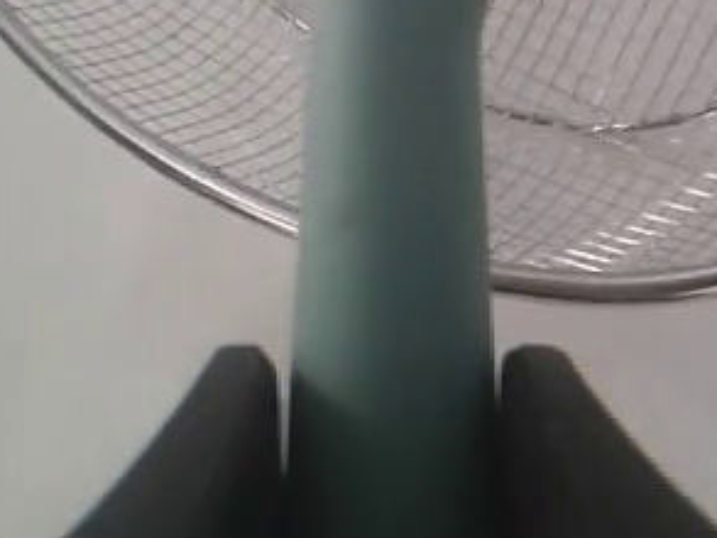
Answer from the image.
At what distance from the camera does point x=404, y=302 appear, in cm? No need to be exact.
I'd estimate 11 cm.
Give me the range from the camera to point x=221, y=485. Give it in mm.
97 mm from the camera.
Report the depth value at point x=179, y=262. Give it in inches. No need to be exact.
That's 14 in.
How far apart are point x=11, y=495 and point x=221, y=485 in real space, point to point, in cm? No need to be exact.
I get 29 cm.
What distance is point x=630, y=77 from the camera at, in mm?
That's 299 mm.
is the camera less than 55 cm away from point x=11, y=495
Yes
